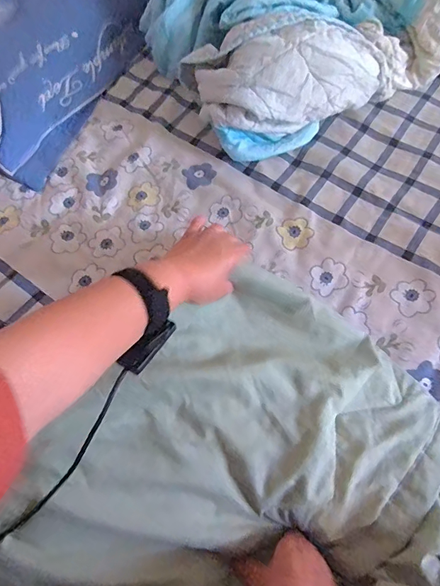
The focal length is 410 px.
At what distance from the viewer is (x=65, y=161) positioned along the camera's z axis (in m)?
0.711

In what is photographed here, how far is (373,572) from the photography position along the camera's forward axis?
1.429 feet

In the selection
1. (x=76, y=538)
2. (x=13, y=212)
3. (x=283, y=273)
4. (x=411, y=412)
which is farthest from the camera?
(x=13, y=212)

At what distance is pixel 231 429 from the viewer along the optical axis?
46.9 cm

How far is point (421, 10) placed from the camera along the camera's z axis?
648mm

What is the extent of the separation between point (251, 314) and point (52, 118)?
1.692 feet

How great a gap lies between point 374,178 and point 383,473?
17.39 inches

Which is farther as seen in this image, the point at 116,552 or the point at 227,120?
the point at 227,120

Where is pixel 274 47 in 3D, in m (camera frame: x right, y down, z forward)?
(0.084, -0.377, 0.603)

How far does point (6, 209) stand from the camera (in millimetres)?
687

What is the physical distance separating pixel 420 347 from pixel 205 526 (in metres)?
0.352

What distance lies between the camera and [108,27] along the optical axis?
0.778m

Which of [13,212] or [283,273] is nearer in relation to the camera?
[283,273]

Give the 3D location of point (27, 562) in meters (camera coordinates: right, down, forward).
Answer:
(-0.191, 0.267, 0.430)

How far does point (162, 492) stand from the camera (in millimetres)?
459

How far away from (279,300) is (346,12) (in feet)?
1.786

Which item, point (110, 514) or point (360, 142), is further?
point (360, 142)

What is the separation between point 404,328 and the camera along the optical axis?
1.863 feet

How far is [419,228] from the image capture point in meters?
0.616

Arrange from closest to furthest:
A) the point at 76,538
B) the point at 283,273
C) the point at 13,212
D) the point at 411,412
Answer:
the point at 76,538
the point at 411,412
the point at 283,273
the point at 13,212

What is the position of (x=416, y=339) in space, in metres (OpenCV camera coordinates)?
(0.270, 0.063, 0.559)

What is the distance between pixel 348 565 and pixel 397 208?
482 mm

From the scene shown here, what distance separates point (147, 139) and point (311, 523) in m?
0.632
